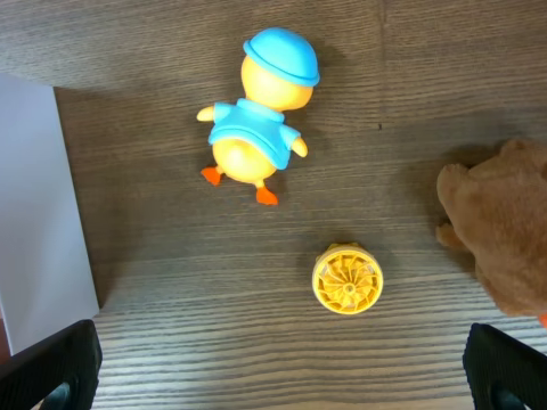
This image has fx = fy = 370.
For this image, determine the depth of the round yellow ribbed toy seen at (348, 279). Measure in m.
0.267 meters or so.

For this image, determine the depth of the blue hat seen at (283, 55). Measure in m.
0.230 meters or so.

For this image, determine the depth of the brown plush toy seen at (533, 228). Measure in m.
0.198 meters or so.

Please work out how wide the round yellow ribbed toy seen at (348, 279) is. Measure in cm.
Looks like 5.1 centimeters.

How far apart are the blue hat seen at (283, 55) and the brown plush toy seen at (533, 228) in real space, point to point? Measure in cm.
They're about 17.5 centimeters apart.

